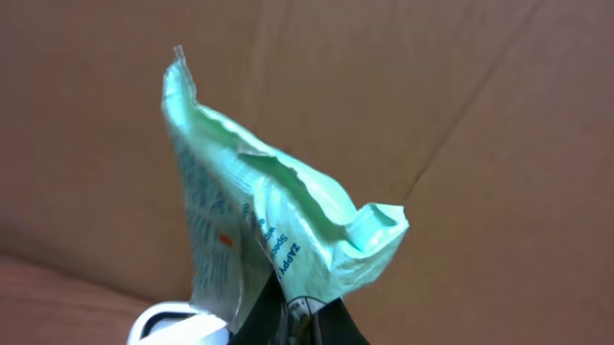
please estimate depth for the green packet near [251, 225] approximately 0.086 m
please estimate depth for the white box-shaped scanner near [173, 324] approximately 0.240 m
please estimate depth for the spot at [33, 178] approximately 0.290 m
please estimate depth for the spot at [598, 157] approximately 0.201 m
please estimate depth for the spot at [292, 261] approximately 0.077 m
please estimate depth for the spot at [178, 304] approximately 0.255 m
